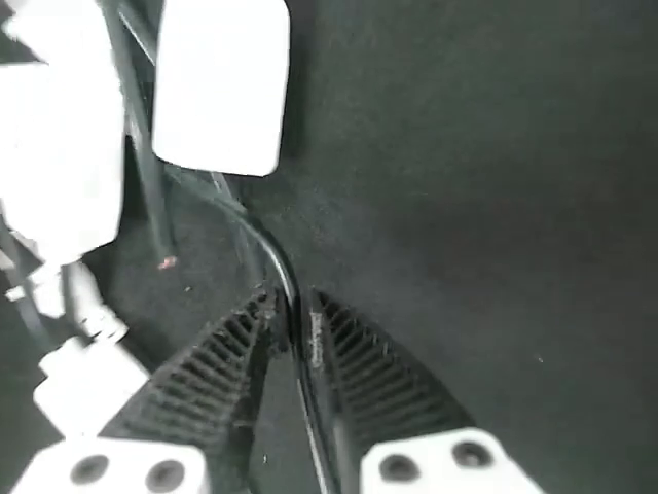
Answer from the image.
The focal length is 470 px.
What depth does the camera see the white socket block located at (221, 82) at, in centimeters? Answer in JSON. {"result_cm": 13.3}
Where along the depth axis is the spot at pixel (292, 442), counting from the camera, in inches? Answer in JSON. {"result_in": 7.2}
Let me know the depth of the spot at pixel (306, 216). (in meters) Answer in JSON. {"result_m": 0.153}
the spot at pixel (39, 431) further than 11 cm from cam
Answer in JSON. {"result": true}
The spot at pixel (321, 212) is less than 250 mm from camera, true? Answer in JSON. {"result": true}
